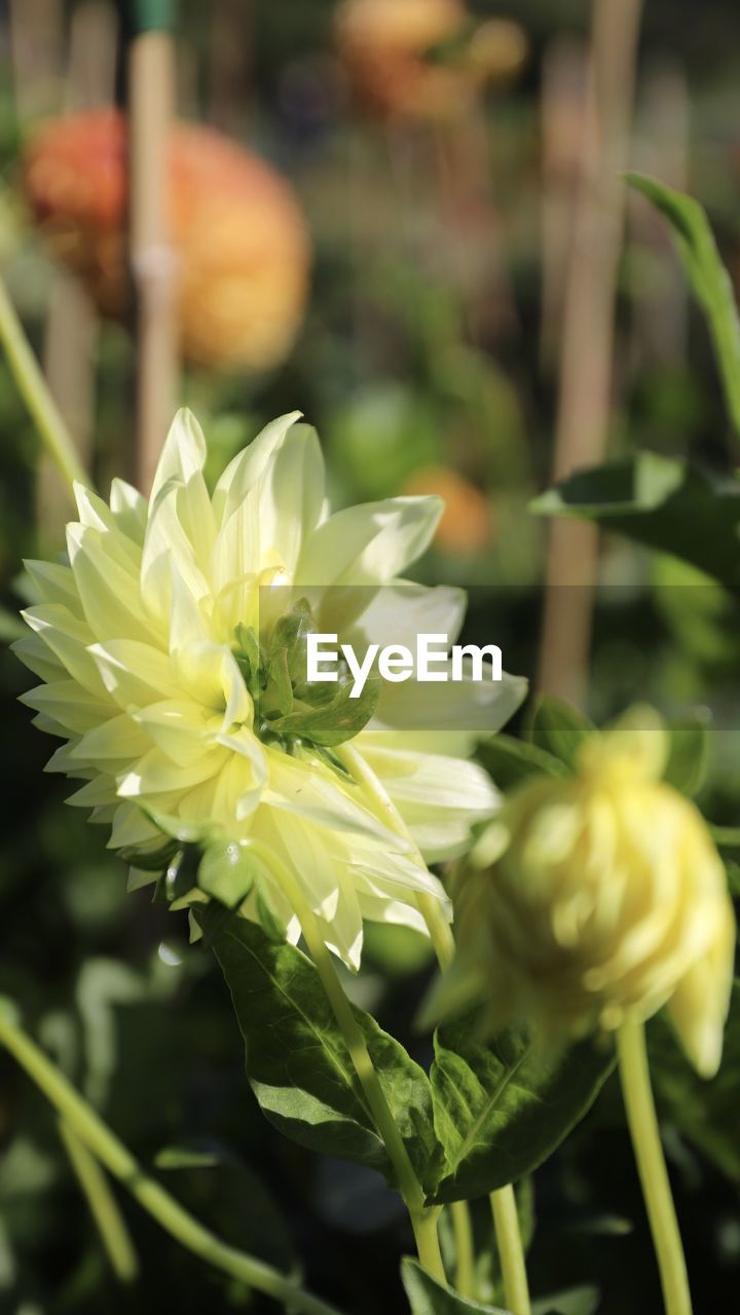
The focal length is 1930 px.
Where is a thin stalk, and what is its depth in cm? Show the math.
Location: (153, 242)
Endpoints: (149, 487), (153, 29)
Apparent size = √((153 - 149)² + (487 - 29)²) = 458 px
True size ≈ 16.3 cm
Depth = focal length · true size / apparent size = 1930 · 16.3 / 458 = 68.7 cm
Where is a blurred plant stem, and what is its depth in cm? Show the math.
Location: (444, 957)
Endpoints: (349, 745), (523, 1313)
Apparent size = √((523 - 349)² + (1313 - 745)²) = 594 px
True size ≈ 13.4 cm
Depth = focal length · true size / apparent size = 1930 · 13.4 / 594 = 43.5 cm
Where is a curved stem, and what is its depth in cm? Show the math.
Location: (346, 1026)
Endpoints: (260, 841), (420, 1210)
Apparent size = √((420 - 260)² + (1210 - 841)²) = 402 px
True size ≈ 8.6 cm
Depth = focal length · true size / apparent size = 1930 · 8.6 / 402 = 41.3 cm
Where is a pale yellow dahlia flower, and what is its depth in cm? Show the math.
Location: (221, 653)
Endpoints: (115, 480), (422, 926)
Apparent size = √((422 - 115)² + (926 - 480)²) = 541 px
True size ≈ 11.8 cm
Depth = focal length · true size / apparent size = 1930 · 11.8 / 541 = 42.1 cm
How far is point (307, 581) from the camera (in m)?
0.449
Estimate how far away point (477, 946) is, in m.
0.357
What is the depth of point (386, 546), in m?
0.443
